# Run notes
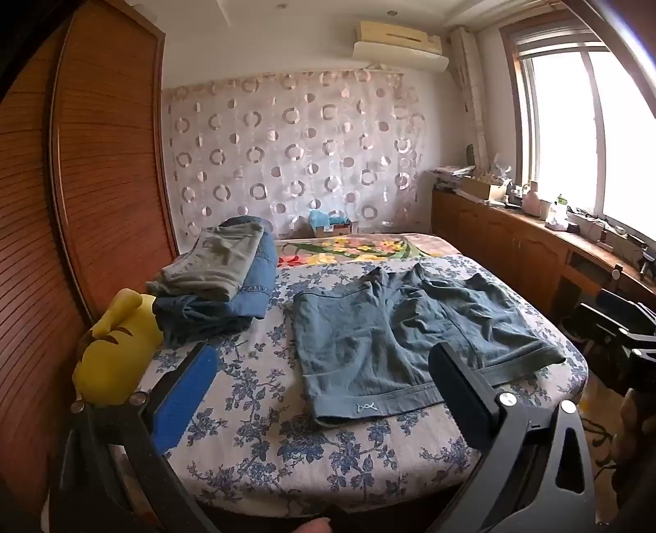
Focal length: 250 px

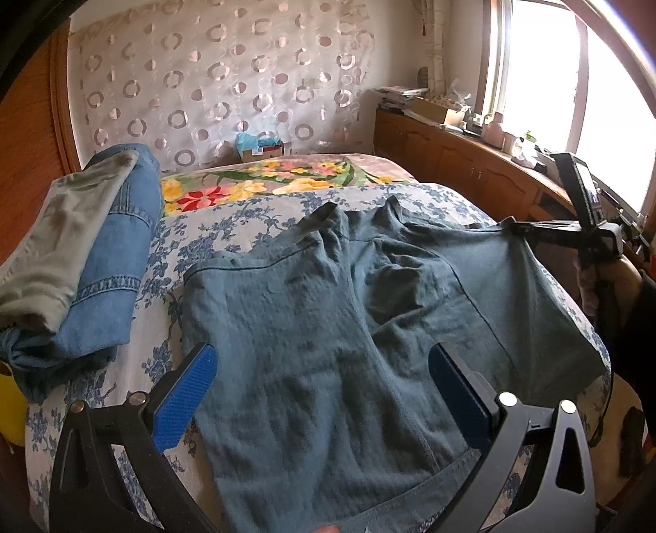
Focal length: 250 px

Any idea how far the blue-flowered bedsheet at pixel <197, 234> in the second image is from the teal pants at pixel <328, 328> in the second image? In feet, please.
0.7

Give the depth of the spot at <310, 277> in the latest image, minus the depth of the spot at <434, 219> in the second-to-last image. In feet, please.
-6.6

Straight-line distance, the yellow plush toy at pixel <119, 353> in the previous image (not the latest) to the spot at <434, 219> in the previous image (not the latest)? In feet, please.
8.2

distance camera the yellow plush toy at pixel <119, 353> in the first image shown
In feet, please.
1.3

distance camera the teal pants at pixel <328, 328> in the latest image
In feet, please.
0.6

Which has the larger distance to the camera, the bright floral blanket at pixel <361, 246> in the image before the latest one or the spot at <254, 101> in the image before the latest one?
spot at <254, 101> in the image before the latest one

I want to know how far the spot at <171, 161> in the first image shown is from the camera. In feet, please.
6.0

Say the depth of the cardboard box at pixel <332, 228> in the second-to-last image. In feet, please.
6.8

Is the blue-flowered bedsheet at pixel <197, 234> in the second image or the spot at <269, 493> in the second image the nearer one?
spot at <269, 493> in the second image

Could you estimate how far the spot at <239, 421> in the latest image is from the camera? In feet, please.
0.5

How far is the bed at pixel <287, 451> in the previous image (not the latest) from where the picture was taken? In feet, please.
0.7

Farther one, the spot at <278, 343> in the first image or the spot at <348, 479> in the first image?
spot at <278, 343> in the first image

